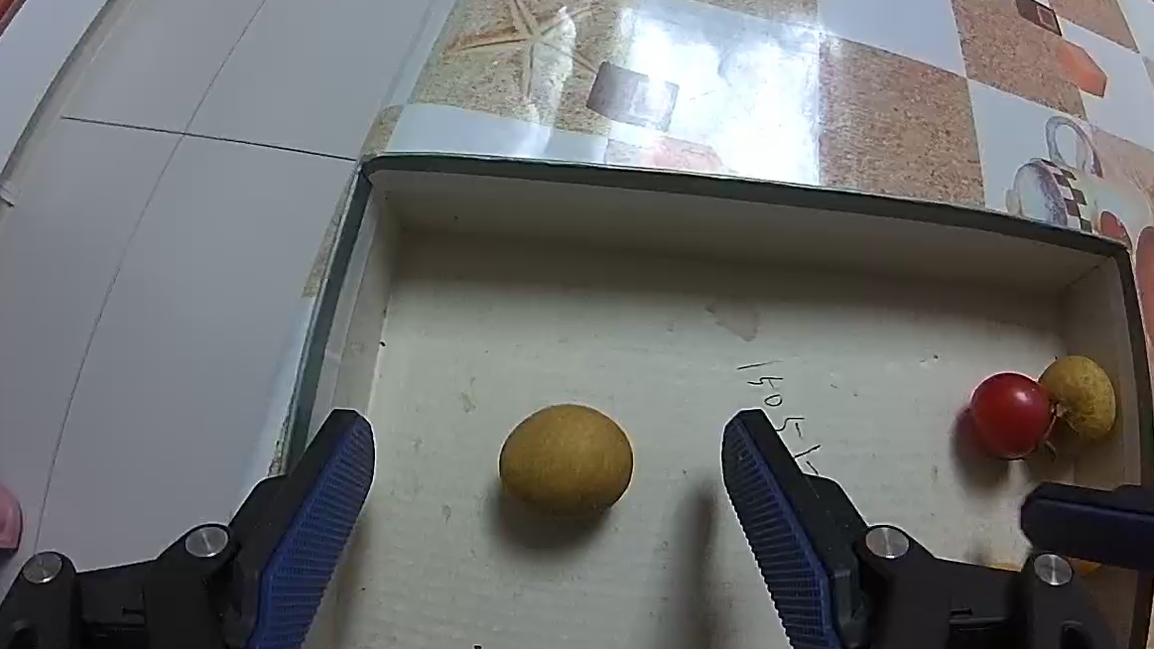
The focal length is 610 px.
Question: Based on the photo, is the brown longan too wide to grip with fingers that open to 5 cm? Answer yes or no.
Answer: No.

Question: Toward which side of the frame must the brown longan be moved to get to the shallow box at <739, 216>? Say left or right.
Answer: Right.

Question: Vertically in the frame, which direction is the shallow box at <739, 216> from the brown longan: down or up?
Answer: Up.

